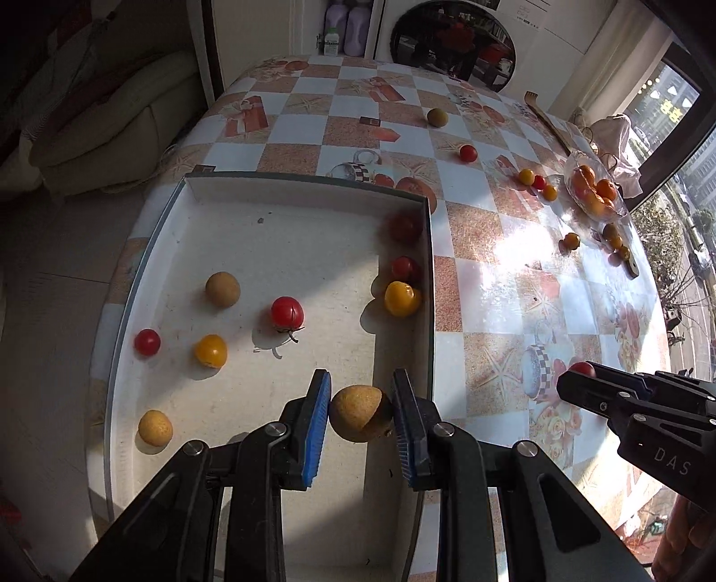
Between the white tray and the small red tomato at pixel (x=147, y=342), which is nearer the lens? The small red tomato
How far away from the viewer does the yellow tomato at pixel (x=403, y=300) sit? About 182 mm
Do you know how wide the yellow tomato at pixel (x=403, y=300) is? About 24 mm
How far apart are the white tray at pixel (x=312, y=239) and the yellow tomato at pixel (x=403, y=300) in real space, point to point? About 89 mm
